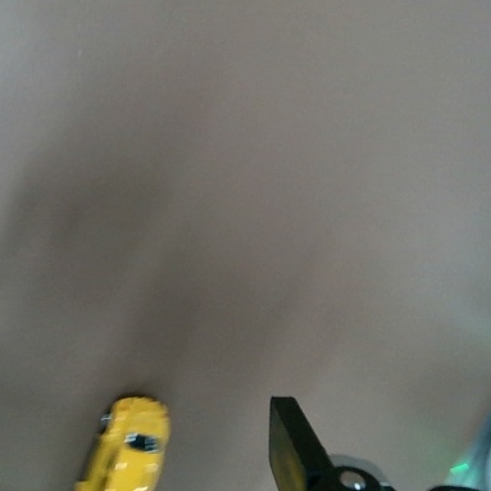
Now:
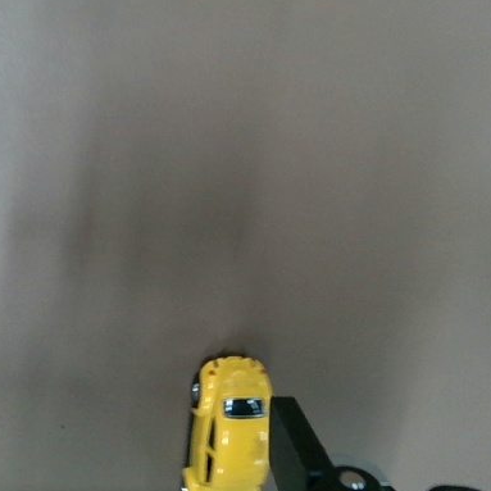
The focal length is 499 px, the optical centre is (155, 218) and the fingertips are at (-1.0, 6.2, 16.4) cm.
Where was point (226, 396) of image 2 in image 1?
[131, 430]
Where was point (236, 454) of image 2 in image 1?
[127, 479]
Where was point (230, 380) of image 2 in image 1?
[138, 417]
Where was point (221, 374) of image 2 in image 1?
[132, 411]
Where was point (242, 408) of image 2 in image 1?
[141, 442]
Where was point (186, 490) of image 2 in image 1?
out of view
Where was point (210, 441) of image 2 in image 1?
[110, 463]
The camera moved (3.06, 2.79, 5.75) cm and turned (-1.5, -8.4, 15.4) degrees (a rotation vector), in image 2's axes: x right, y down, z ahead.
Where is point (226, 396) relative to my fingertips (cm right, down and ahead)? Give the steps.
Same point in image 1: (131, 430)
Lens distortion: small
Without the rotation = (131, 430) rotated by (1.5, 8.4, -15.4) degrees = (259, 406)
Disparity in x = 259 - 226 = 33 px
Pixels from centre = 259 - 155 = 104 px
Depth = (focal length · move right - pixels from centre · move ahead) / disparity = (499 · 3.06 - 104 · 5.75) / 33 = (1526.94 - 598) / 33 = 928.94 / 33 = 28.1 cm
Right of the camera = (x - centre x) · depth / focal length = (226 - 155) · 28.1 / 499 = 4.0 cm
Down from the camera = (y - centre y) · depth / focal length = (396 - 218) · 28.1 / 499 = 10.0 cm
From the fingertips = (right, down, depth) - fingertips = (4.0, 10.0, 28.1) - (-1.0, 6.2, 16.4) = (5.0, 3.8, 11.7) cm
Is that point where the fingertips would close? no
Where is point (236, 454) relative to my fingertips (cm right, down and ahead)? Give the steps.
Same point in image 1: (127, 479)
Lens distortion: small
Without the rotation = (127, 479) rotated by (1.5, 8.4, -15.4) degrees = (268, 454)
Disparity in x = 268 - 236 = 32 px
Pixels from centre = 268 - 155 = 113 px
Depth = (focal length · move right - pixels from centre · move ahead) / disparity = (499 · 3.06 - 113 · 5.75) / 32 = (1526.94 - 649.75) / 32 = 877.19 / 32 = 27.4 cm
Right of the camera = (x - centre x) · depth / focal length = (236 - 155) · 27.4 / 499 = 4.4 cm
Down from the camera = (y - centre y) · depth / focal length = (454 - 218) · 27.4 / 499 = 13.0 cm
From the fingertips = (right, down, depth) - fingertips = (4.4, 13.0, 27.4) - (-1.0, 6.2, 16.4) = (5.4, 6.8, 11.0) cm
Is that point where the fingertips would close? no
